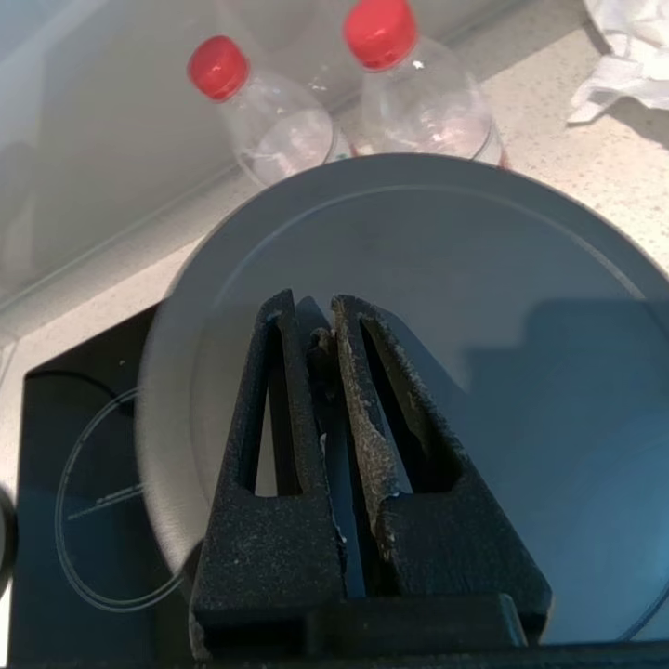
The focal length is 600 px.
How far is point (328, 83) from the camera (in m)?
0.469
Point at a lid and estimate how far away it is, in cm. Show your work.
Position in the image: (217, 66)
Edges: (197, 47), (238, 88)
Apparent span = √((238 − 197)² + (88 − 47)²) = 58 px
True span ≈ 3.1 cm
Distance from the camera = focal length × true span ÷ apparent span = 600 × 3.1 ÷ 58 = 32.1 cm
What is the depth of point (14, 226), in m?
0.555
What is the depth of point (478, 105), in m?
0.303
